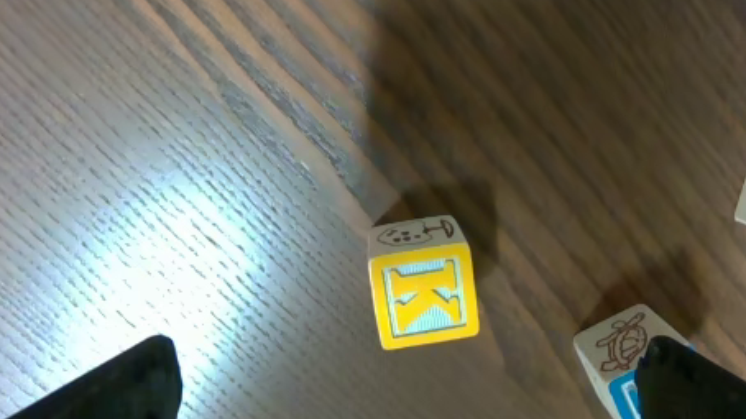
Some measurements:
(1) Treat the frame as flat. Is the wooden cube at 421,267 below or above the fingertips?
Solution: Above.
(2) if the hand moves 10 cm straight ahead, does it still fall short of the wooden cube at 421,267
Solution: No.
